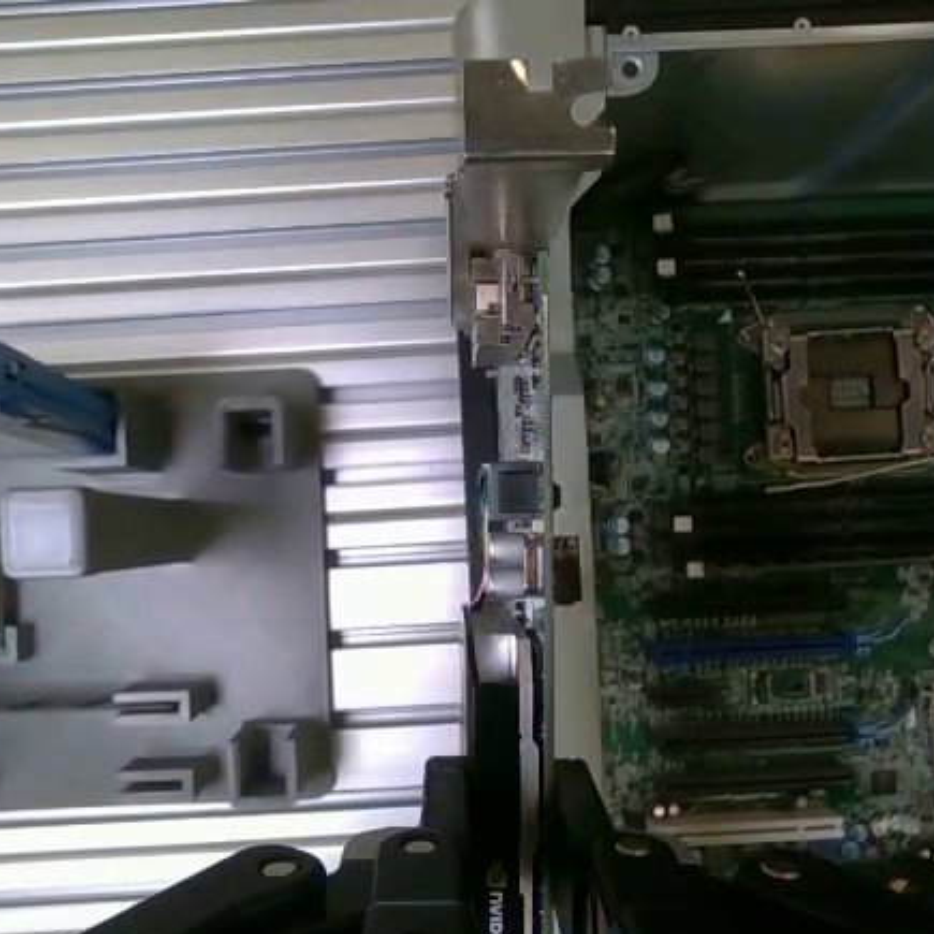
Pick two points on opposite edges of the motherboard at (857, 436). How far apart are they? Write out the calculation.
Actual size: about 30.4 cm
Opposite edges: (852, 201), (867, 859)
Size in the image = sqrt((867 - 852)^2 + (859 - 201)^2) = 658 px
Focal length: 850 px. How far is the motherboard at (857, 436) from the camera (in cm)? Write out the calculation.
Distance = focal length * actual size / size in the image = 850 * 30.4 / 658 = 39.3 cm
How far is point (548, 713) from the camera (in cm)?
15.5
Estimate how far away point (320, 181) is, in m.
0.41
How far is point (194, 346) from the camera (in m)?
0.41
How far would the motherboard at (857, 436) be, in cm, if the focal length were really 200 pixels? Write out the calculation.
Distance = focal length * actual size / size in the image = 200 * 30.4 / 658 = 9.2 cm
